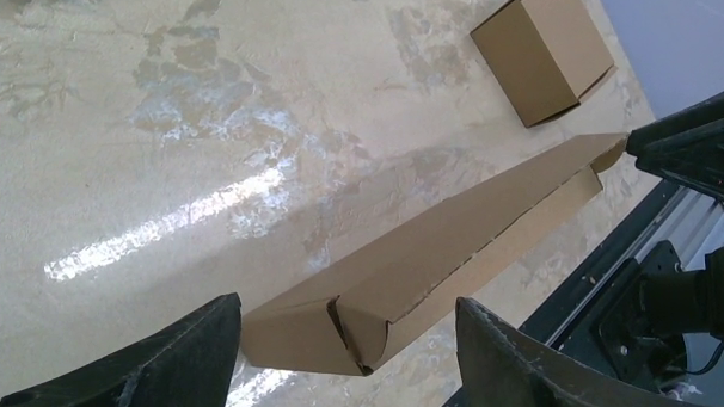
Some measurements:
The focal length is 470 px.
Would the gripper still be short of the box @ (546, 53) after advancing 0.4 m in the direction it points? -> No.
Should the end effector go left or right so it's aligned with the box @ (546, 53)? -> Right.
